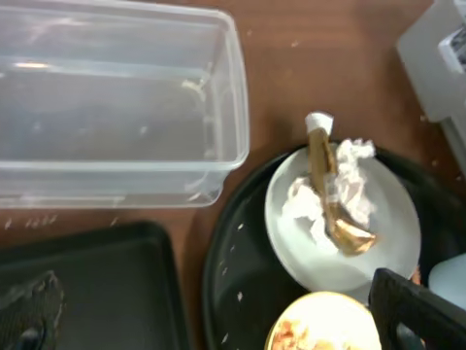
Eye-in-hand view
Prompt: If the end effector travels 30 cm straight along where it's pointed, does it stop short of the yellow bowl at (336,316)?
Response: No.

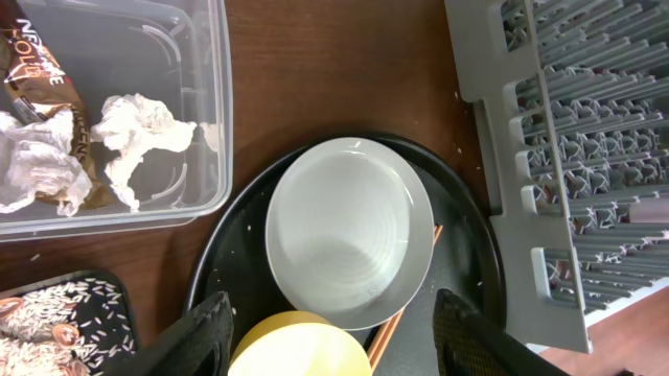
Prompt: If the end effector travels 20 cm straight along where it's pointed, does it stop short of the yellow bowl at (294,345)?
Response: No.

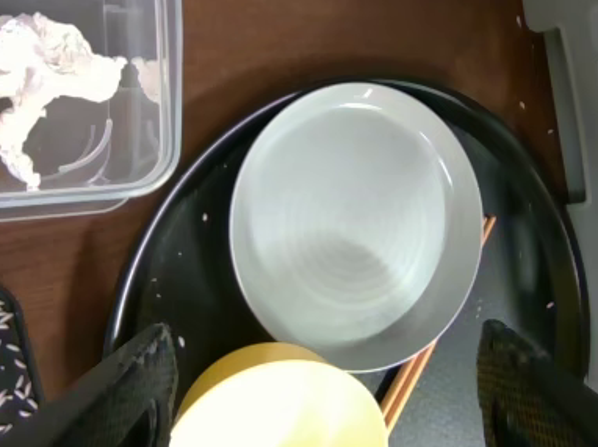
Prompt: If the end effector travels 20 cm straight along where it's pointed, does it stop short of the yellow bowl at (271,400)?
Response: No.

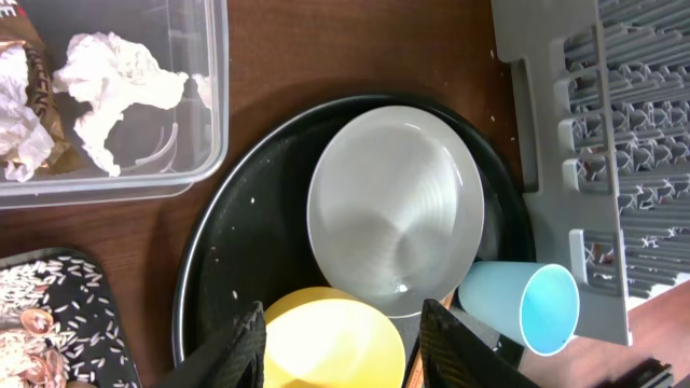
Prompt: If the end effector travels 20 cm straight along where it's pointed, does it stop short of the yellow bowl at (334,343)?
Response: No.

